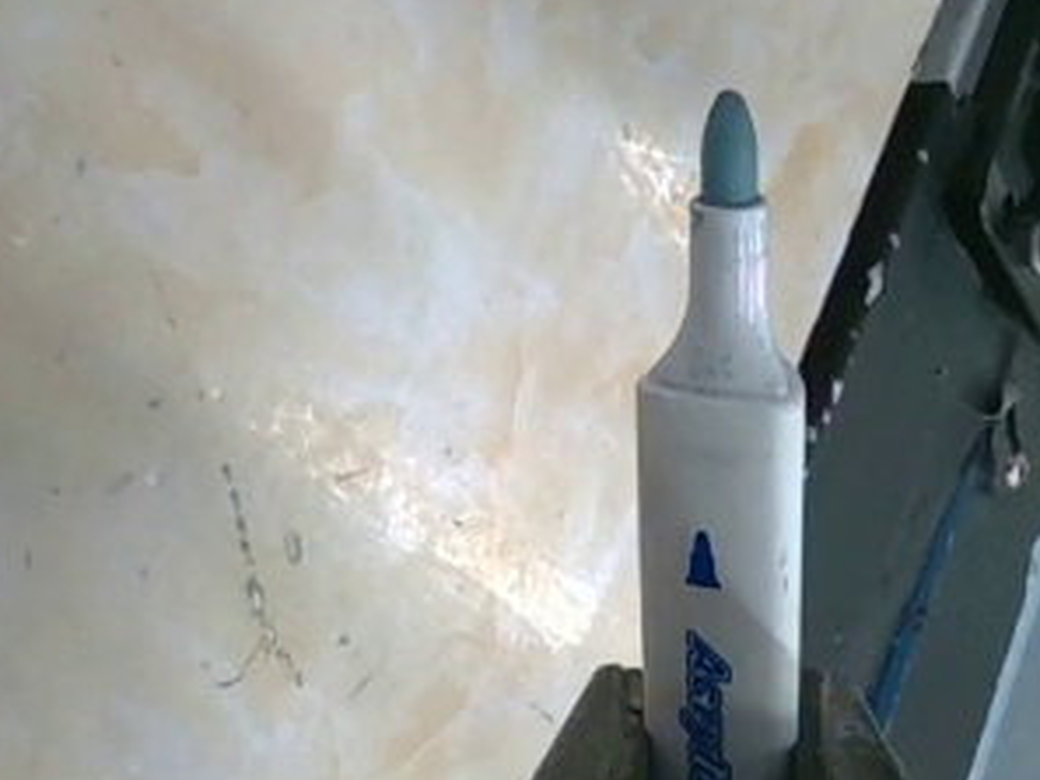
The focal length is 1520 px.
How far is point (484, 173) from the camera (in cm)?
21.0
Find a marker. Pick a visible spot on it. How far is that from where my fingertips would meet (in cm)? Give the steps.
Where the fingertips would meet: pixel (728, 711), depth ≈ 14.9 cm
Marker: pixel (719, 417), depth ≈ 10.8 cm
Ahead = object depth − fingertip depth = 10.8 − 14.9 = -4.1 cm
Right of the fingertips ≈ -0.1 cm
Down from the fingertips ≈ -2.6 cm
Distance = √(ahead² + right² + down²) = √((-4.1)² + (-0.1)² + (-2.6)²) = 4.9 cm
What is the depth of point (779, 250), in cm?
27.7
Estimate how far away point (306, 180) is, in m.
0.184
